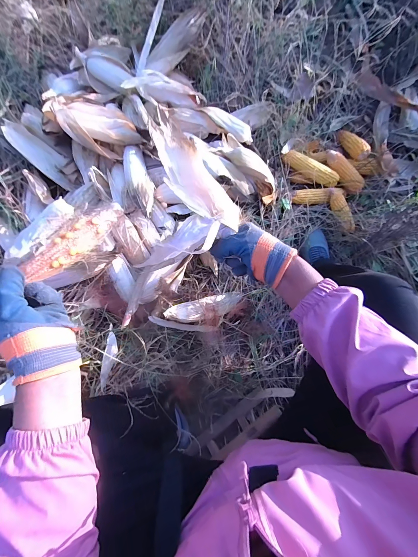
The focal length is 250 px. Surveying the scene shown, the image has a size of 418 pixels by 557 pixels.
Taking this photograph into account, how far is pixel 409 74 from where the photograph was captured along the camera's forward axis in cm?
91.4

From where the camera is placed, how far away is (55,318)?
0.306 meters

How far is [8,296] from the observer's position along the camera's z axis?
0.276m

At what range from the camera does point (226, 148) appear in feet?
2.387

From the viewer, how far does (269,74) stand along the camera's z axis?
0.781m

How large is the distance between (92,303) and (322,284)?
0.542 meters

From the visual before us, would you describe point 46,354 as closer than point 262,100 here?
Yes

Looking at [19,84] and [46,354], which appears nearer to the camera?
[46,354]

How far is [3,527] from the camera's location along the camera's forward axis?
225 mm

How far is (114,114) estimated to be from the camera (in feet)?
2.334

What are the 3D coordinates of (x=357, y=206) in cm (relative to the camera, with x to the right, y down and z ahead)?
(45.5, -21.9, 77.0)

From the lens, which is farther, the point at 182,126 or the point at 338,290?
the point at 182,126

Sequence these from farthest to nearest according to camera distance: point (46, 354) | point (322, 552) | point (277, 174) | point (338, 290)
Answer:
point (277, 174) > point (338, 290) > point (46, 354) > point (322, 552)

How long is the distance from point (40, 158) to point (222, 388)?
81.4 cm

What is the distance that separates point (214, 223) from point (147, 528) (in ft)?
1.320

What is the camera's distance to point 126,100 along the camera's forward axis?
76.7 cm

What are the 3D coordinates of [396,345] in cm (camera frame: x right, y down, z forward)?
(21.8, 7.8, 29.3)

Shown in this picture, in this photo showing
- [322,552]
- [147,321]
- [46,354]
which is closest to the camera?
[322,552]

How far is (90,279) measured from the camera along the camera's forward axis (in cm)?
66.9

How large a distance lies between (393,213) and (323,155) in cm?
29.2

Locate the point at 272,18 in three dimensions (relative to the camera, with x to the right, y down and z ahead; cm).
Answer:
(18.7, -76.5, 74.1)

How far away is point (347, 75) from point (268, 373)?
35.83 inches

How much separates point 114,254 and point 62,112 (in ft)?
1.361
